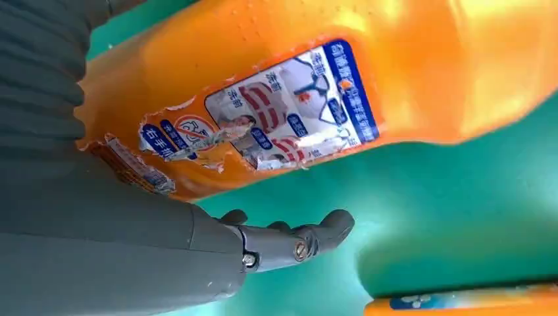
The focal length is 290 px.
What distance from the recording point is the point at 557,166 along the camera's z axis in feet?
0.573

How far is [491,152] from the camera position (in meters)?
0.172

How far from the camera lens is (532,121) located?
154 mm
